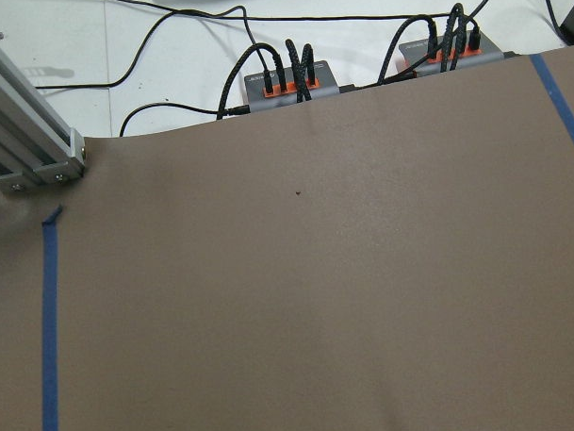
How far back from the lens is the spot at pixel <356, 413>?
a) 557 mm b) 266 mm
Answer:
b) 266 mm
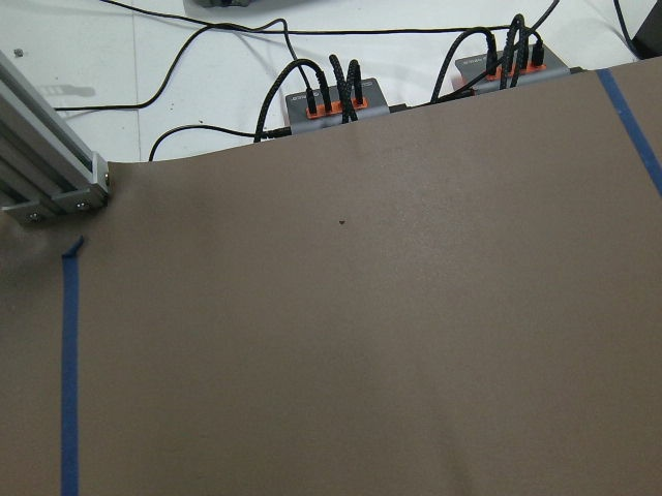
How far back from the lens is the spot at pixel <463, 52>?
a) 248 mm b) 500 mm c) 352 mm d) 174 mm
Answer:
b) 500 mm
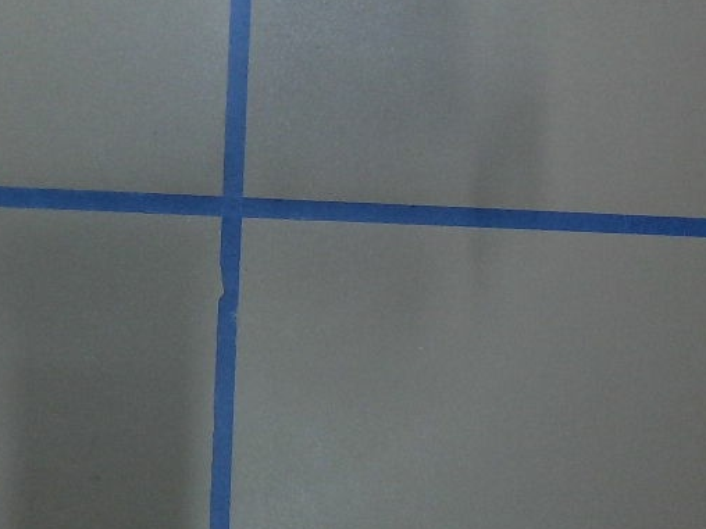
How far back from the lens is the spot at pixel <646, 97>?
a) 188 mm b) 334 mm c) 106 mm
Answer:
b) 334 mm
